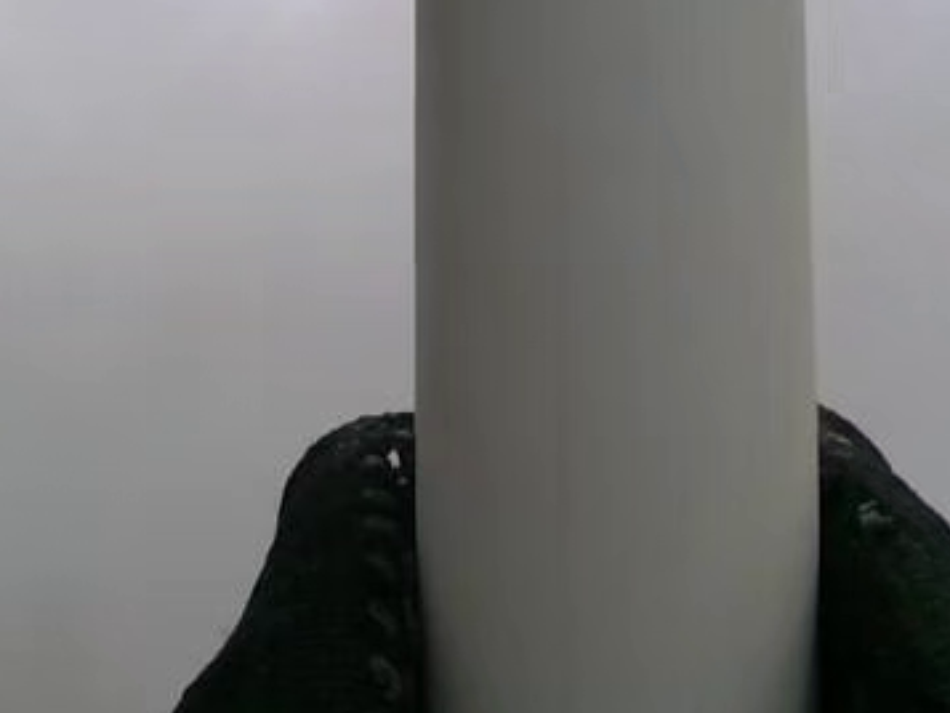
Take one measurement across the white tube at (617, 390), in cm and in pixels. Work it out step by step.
Physical size ≈ 2.6 cm
Edges: (418, 394), (812, 387)
Size in the image = sqrt((812 - 418)^2 + (394 - 387)^2) = 394 px
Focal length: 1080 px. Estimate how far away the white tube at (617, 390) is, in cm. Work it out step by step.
Depth = focal length * physical size / size in the image = 1080 * 2.6 / 394 = 7.1 cm
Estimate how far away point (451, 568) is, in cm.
6.9
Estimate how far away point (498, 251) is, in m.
0.067
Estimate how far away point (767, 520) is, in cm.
6.8
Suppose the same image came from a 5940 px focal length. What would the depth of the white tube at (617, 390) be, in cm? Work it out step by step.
Depth = focal length * physical size / size in the image = 5940 * 2.6 / 394 = 39.2 cm
